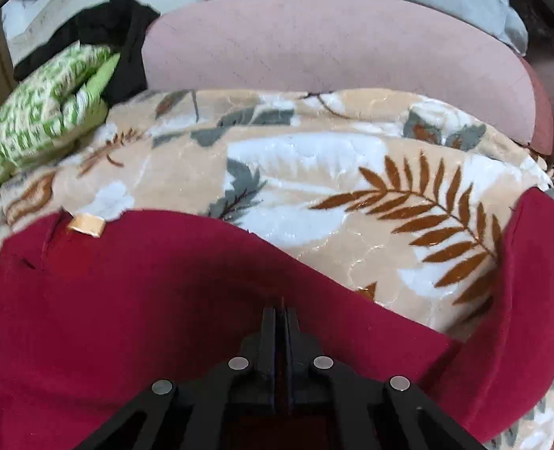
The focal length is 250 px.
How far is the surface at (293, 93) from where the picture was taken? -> Roughly 10.7in
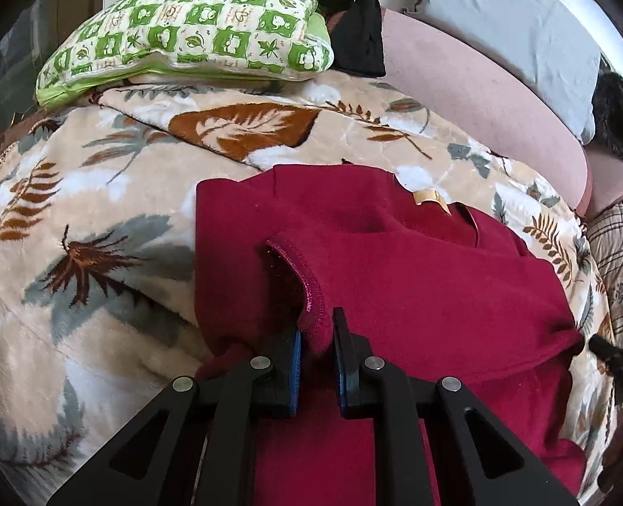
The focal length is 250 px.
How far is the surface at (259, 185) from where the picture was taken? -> Roughly 6.7in
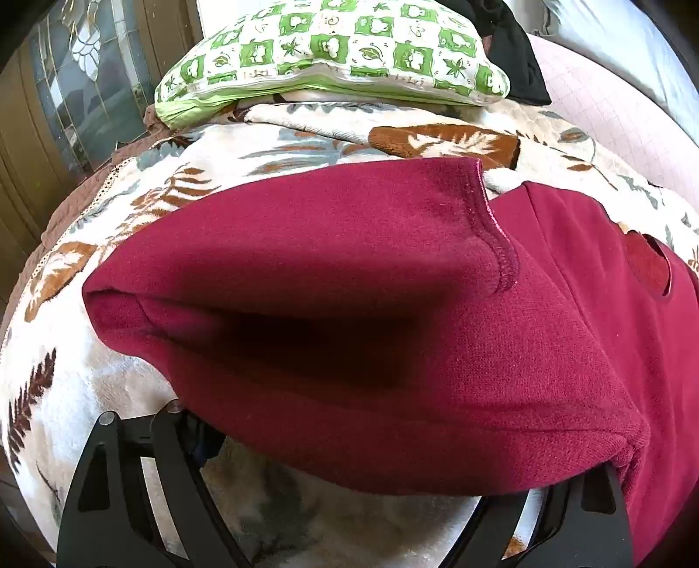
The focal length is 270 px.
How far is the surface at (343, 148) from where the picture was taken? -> Roughly 8.8in
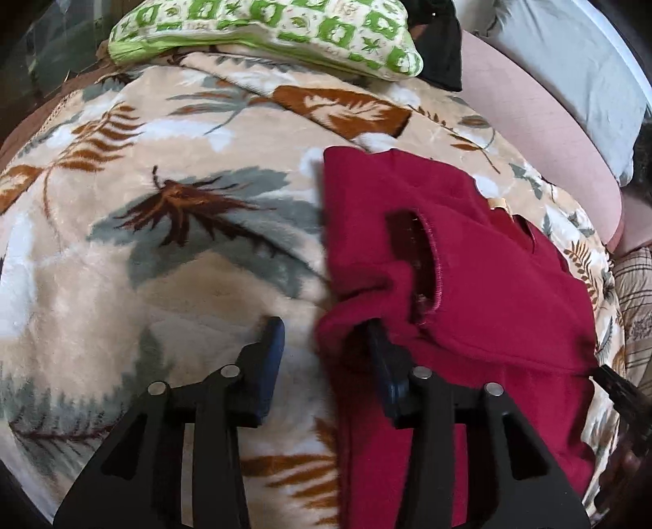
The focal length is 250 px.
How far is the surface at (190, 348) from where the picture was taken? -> Roughly 4.1in
